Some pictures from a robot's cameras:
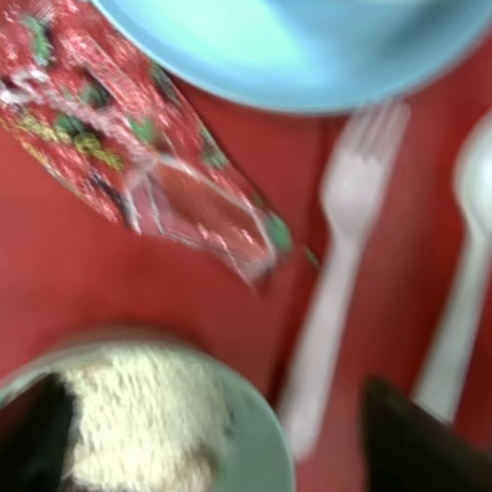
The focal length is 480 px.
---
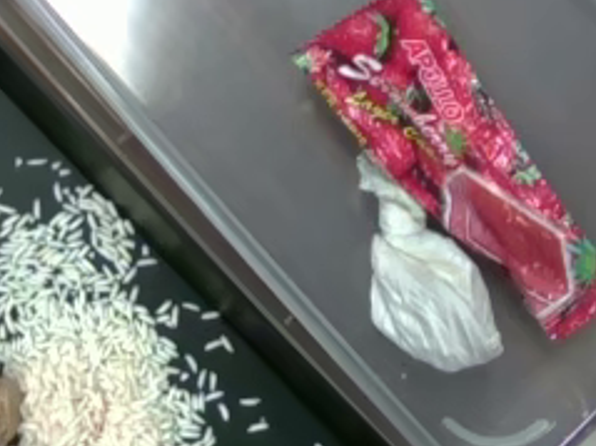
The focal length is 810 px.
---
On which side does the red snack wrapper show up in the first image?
left
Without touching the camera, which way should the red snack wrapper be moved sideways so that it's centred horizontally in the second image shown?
left
